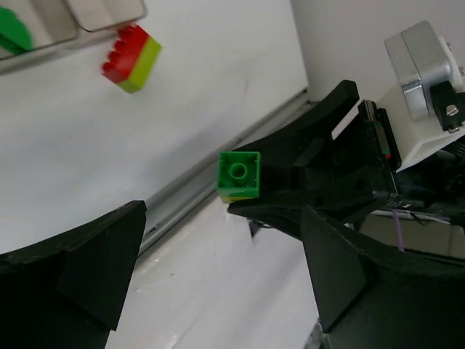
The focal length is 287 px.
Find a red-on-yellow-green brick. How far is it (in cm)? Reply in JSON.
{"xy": [132, 59], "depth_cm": 31.9}
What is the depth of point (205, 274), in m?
0.453
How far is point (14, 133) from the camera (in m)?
0.266
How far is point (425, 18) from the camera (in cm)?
53.0
